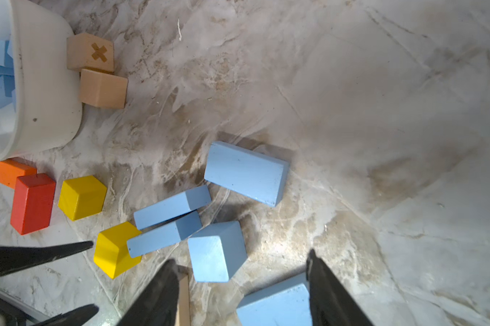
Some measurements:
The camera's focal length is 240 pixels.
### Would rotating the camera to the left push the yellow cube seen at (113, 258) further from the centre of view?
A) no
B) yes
A

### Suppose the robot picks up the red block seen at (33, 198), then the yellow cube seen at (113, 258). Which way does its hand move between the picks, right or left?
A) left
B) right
B

